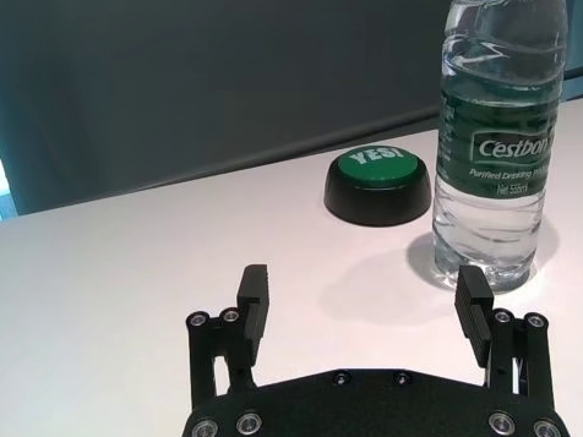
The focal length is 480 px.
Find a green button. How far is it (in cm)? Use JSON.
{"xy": [379, 167], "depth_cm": 36.8}
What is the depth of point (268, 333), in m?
0.264
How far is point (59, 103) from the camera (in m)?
0.751
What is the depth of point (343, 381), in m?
0.106
